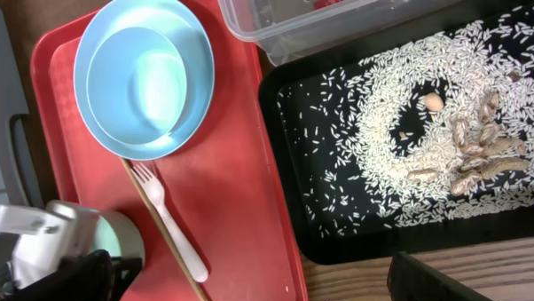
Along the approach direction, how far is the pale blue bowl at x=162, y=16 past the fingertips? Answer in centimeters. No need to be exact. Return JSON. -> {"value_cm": 28}
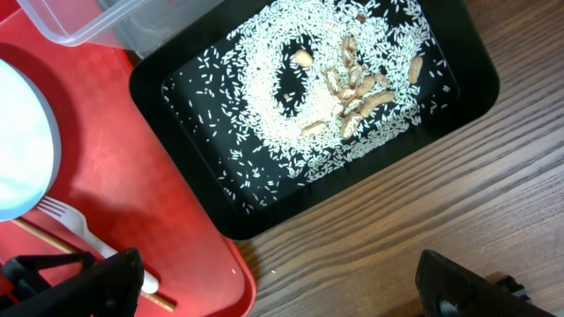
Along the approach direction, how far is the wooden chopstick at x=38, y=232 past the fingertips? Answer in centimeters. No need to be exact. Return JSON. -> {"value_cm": 19}
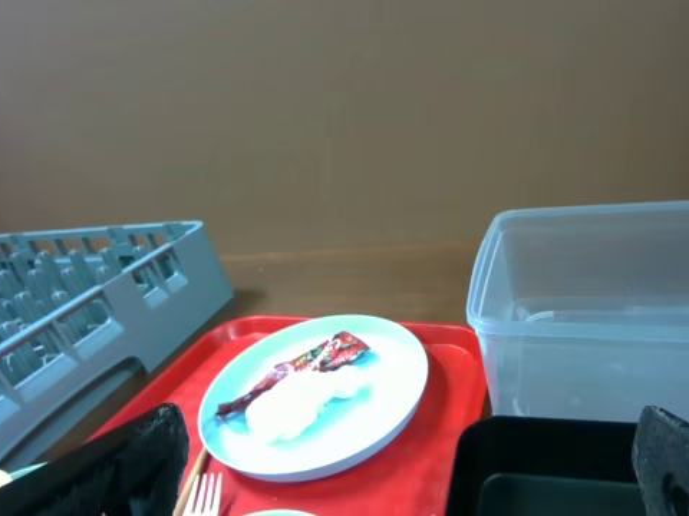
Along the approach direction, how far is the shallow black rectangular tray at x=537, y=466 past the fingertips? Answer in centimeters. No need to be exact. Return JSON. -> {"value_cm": 14}
